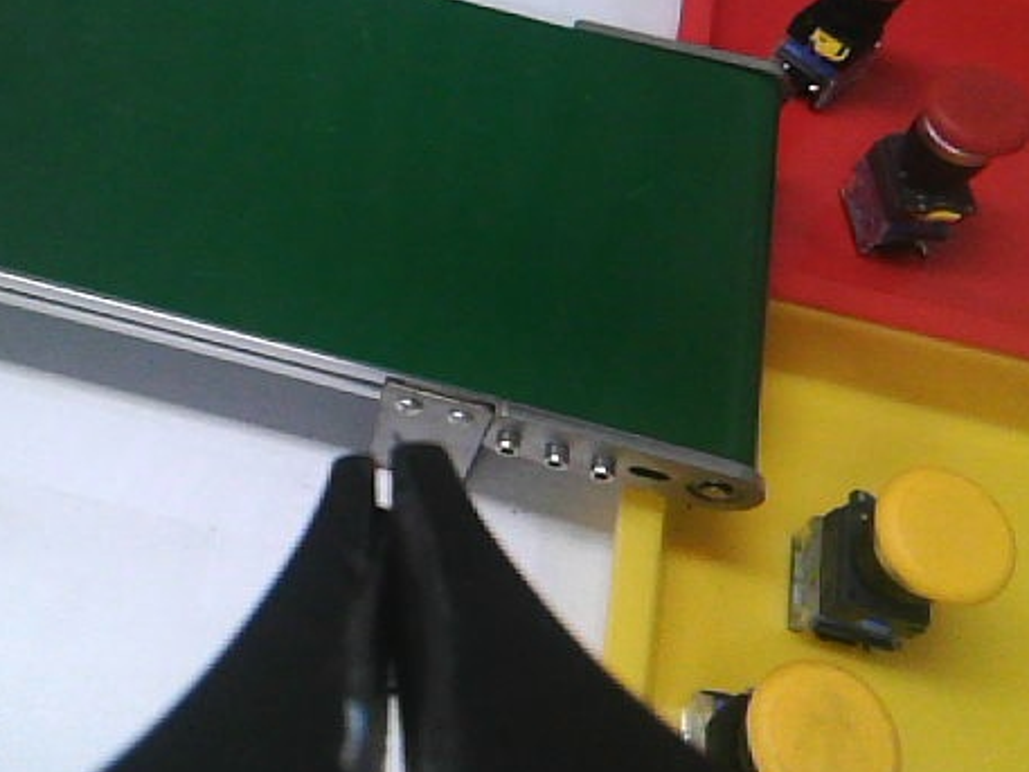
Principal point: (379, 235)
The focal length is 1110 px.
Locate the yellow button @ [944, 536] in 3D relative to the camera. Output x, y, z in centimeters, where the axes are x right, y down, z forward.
(15.4, 8.3, 30.6)

